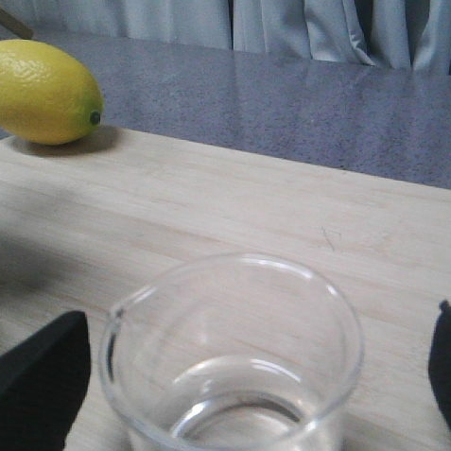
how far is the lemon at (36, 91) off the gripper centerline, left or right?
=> 13.6 cm left.
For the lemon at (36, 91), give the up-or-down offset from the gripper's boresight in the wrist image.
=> 4.3 cm up.
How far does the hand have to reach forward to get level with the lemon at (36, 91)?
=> 19.1 cm.
